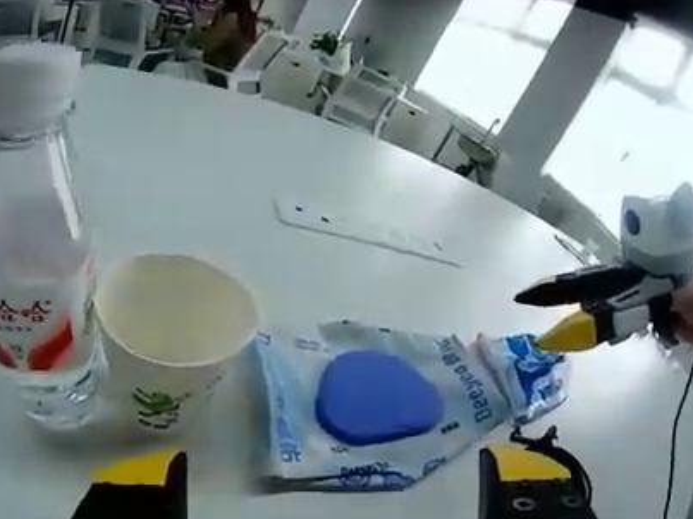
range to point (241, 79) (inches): 83.0
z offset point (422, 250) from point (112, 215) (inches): 9.1
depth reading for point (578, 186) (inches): 90.6
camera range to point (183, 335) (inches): 7.0
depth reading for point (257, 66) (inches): 85.6
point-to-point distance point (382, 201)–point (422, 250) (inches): 4.9
